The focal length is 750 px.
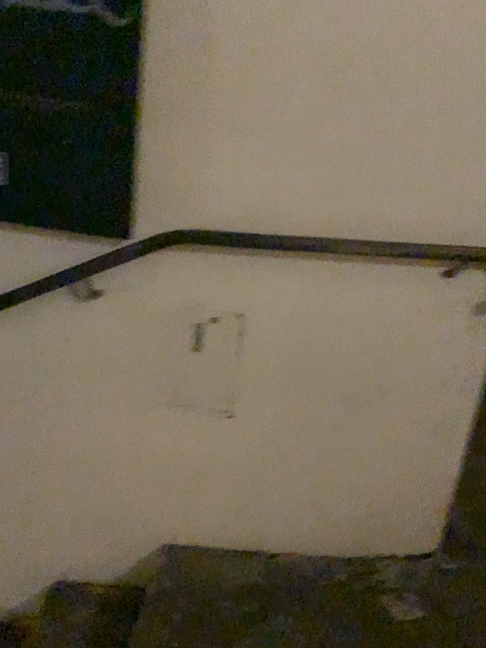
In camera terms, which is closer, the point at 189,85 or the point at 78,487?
the point at 189,85

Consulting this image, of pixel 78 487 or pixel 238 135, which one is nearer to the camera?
pixel 238 135

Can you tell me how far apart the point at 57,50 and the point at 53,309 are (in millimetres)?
592

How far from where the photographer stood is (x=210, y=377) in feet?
6.06

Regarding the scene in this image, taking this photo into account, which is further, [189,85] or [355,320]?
[355,320]

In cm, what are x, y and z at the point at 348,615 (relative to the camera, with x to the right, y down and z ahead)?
(26, 71, 181)

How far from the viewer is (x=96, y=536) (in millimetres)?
2068

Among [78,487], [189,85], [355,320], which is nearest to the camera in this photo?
[189,85]

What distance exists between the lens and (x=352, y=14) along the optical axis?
1502mm

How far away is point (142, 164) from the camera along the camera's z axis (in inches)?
63.5

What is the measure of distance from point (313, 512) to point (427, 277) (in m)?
0.69

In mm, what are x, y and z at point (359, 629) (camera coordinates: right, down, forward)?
(278, 728, 1770)

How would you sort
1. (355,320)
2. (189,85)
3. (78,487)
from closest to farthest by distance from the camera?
(189,85) → (355,320) → (78,487)

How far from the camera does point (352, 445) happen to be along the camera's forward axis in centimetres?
189

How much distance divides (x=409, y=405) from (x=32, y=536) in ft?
3.60

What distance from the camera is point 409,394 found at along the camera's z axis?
1.83 metres

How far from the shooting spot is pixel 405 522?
1971mm

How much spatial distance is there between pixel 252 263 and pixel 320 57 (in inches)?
18.3

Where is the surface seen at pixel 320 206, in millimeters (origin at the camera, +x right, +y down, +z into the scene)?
(172, -260, 1676)

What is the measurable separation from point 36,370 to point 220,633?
78 cm

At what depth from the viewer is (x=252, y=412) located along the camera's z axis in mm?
1875

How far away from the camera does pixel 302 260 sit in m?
1.72

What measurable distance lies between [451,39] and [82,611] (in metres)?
1.64
